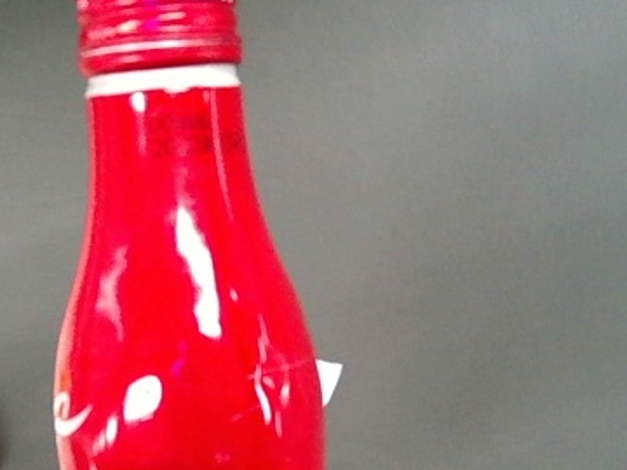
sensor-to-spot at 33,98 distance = 33.7 cm
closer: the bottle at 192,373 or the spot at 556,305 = the bottle at 192,373
